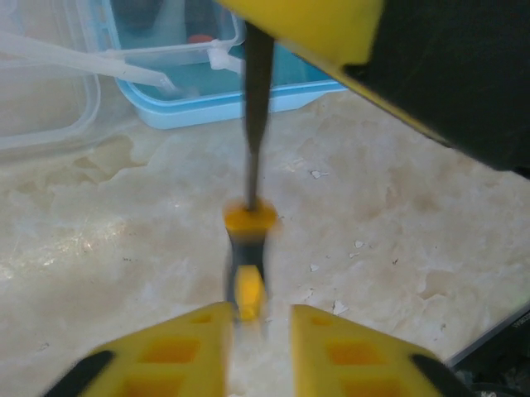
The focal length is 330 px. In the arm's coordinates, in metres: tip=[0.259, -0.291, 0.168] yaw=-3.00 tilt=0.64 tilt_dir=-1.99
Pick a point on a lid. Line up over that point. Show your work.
Lid: at (48, 101)
Spot straight below the gripper: (184, 262)
Error right in the picture ≈ -0.091 m
Error up in the picture ≈ 0.107 m
Picture right, in the arm's axes = (cos(yaw), sin(yaw)) = (cos(-3.00), sin(-3.00)) = (-0.990, -0.141)
Picture up, in the arm's axes = (-sin(yaw), cos(yaw)) = (0.141, -0.990)
Move = error right · picture right + error up · picture up = -0.091 · (-0.990, -0.141) + 0.107 · (0.141, -0.990) = (0.105, -0.093) m
Target = tip + move = (0.259, -0.291) + (0.105, -0.093) = (0.364, -0.384) m
Length of the move = √(0.105² + (-0.093)²) = 0.140 m
Lined up already (within 0.02 m)? 0.140 ≥ 0.02, so no
